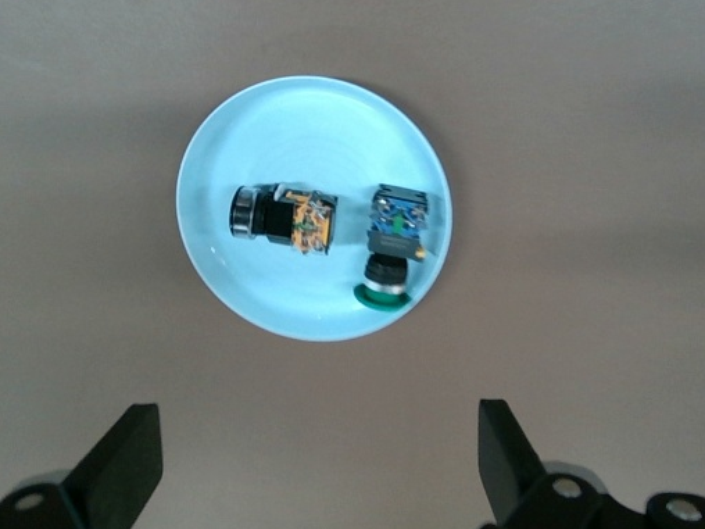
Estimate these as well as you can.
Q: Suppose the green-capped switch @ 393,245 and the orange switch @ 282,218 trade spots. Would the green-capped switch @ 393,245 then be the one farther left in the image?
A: yes
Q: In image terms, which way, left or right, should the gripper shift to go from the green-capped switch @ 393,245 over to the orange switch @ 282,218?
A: left
